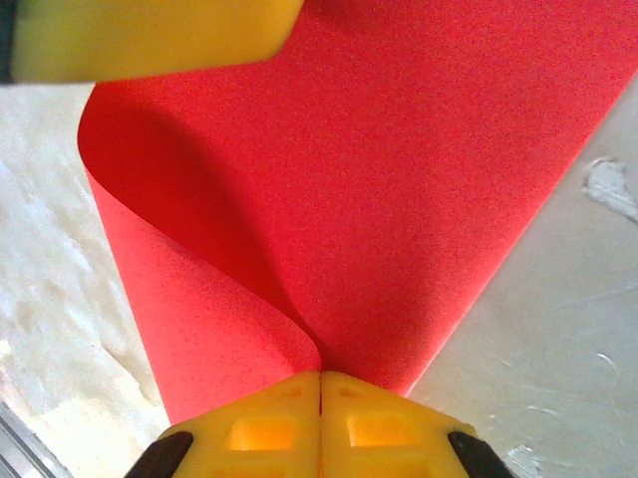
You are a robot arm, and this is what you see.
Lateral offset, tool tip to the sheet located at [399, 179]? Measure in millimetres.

right 14 millimetres

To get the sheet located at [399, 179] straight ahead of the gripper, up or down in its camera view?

up

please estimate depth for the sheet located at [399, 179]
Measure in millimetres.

about 72 millimetres

